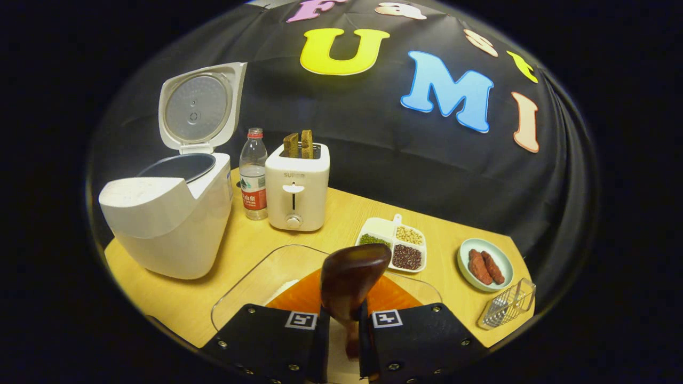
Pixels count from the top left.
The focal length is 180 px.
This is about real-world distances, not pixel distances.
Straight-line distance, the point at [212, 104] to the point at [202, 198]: 25.0 cm.
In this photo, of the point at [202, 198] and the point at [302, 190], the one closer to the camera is the point at [202, 198].
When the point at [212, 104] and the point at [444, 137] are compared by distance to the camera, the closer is the point at [212, 104].
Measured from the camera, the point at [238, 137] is 61.6 cm away.
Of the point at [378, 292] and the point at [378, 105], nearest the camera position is the point at [378, 292].
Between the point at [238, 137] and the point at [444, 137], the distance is 80.3 cm.
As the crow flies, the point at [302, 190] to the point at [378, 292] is 22.8 cm.
